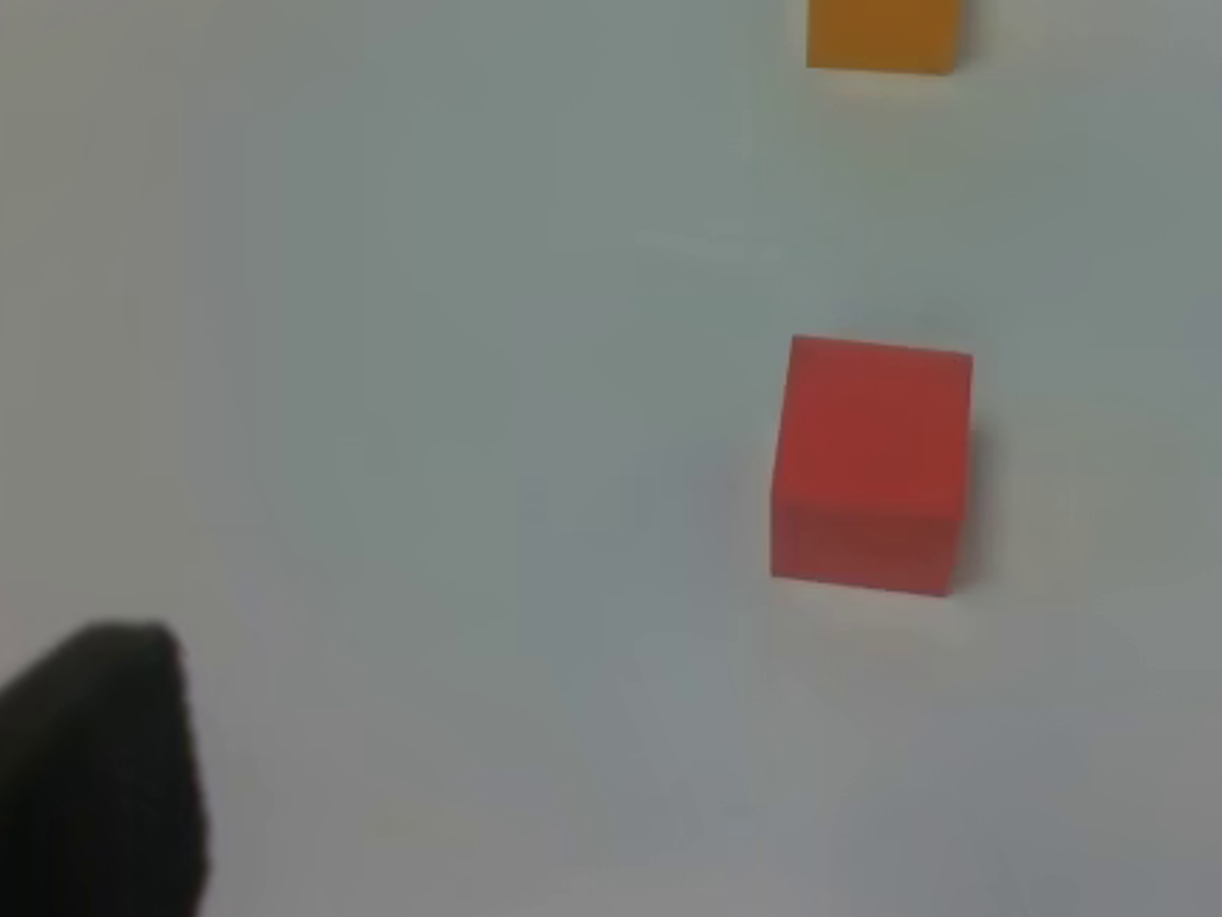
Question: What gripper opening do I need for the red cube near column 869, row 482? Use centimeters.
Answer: About 3.7 cm.

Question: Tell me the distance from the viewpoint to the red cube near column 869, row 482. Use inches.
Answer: About 13.0 in.

